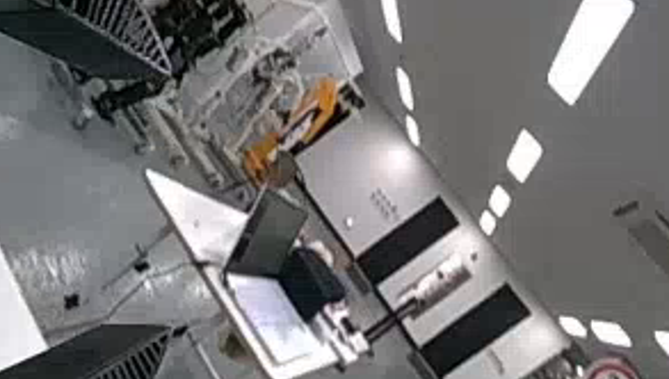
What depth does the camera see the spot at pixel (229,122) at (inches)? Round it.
approximately 225 inches
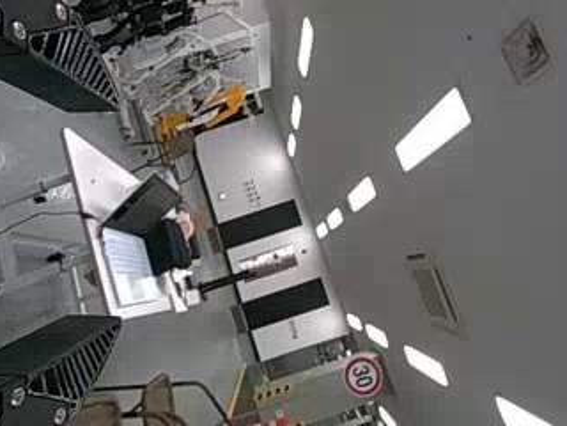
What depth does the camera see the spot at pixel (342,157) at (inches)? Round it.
approximately 230 inches
